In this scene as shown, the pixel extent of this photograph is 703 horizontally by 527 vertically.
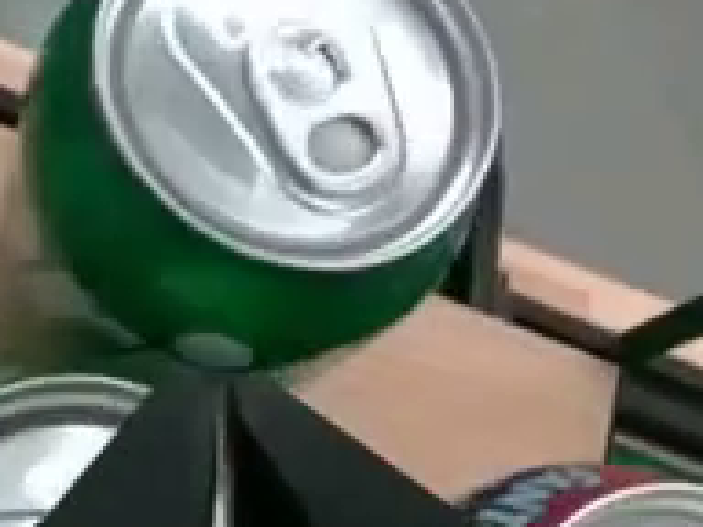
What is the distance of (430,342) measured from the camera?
0.286 m

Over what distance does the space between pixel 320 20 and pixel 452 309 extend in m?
0.144

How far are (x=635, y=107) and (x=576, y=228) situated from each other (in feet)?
0.619

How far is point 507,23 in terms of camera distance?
1.458 meters

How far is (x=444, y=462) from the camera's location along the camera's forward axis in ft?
0.913

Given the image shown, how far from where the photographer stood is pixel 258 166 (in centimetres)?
14.7

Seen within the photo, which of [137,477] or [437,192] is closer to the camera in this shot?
[137,477]

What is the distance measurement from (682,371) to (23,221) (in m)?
0.221

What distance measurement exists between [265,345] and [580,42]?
1.389m

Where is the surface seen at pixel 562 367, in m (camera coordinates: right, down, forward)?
(0.048, 0.025, 0.299)

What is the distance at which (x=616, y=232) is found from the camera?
4.604ft

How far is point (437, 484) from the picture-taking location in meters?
0.276

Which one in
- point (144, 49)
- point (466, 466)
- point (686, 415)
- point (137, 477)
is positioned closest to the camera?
point (137, 477)

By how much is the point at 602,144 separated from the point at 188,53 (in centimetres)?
132.9

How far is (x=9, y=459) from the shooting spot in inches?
4.85

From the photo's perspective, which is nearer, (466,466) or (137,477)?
(137,477)

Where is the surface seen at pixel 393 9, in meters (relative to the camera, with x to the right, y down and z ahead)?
(0.005, -0.034, 0.161)

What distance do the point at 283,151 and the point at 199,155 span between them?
10 millimetres

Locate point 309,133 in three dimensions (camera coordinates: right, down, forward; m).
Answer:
(-0.006, -0.016, 0.151)

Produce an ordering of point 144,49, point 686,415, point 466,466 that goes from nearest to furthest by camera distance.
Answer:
1. point 144,49
2. point 466,466
3. point 686,415

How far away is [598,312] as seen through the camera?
0.344 metres

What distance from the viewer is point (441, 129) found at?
6.19 inches

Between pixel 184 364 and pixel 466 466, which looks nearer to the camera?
pixel 184 364
